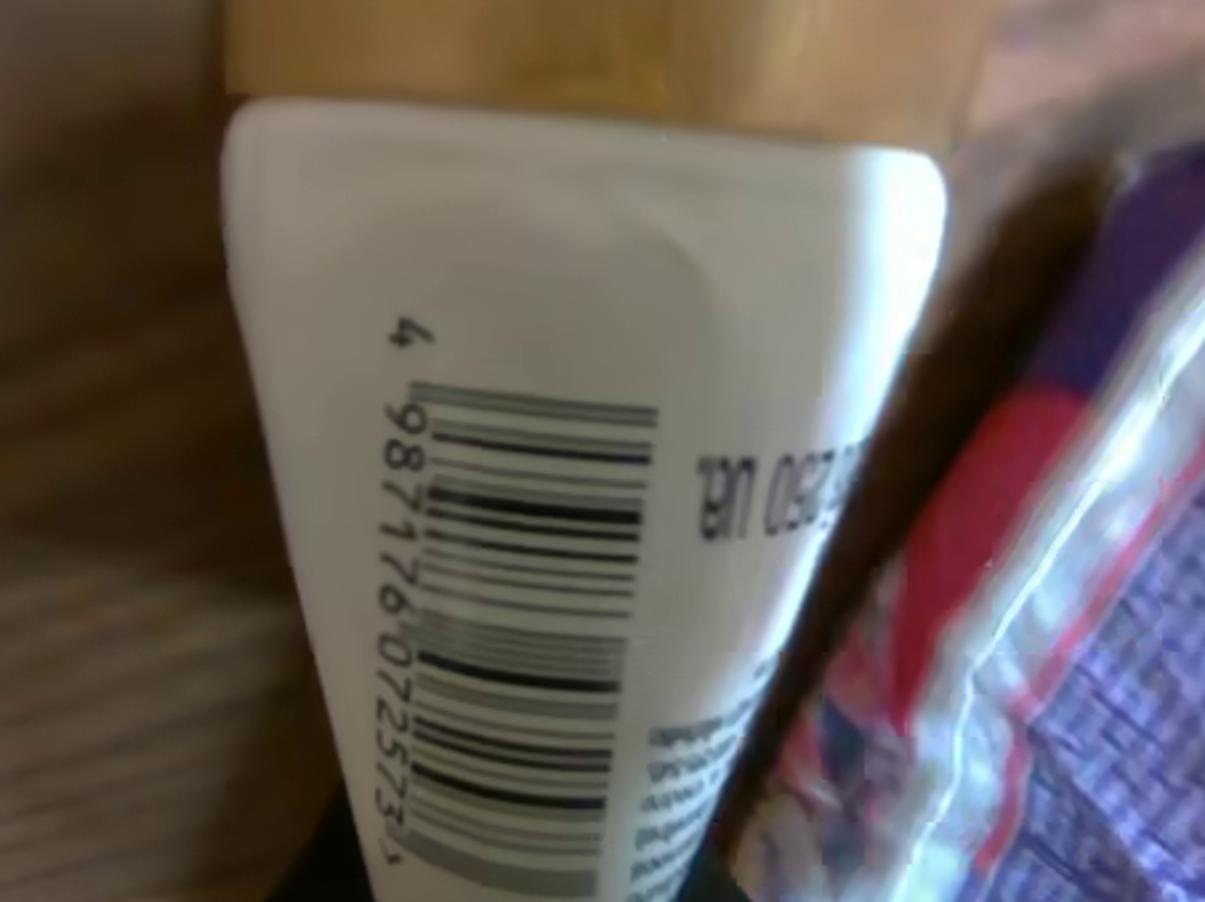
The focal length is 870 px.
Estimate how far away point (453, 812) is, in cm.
6.5
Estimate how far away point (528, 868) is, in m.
0.063
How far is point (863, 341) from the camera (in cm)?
5.7
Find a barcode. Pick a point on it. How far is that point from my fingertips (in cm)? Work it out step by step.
Where the fingertips would meet: pixel (478, 759), depth ≈ 9.5 cm
Barcode: pixel (538, 461), depth ≈ 5.6 cm
Forward = object depth - fingertip depth = 5.6 - 9.5 = -3.9 cm
Right of the fingertips ≈ 0.4 cm
Down from the fingertips ≈ -3.3 cm
Straight-line distance = √(forward² + right² + down²) = √((-3.9)² + 0.4² + (-3.3)²) = 5.1 cm
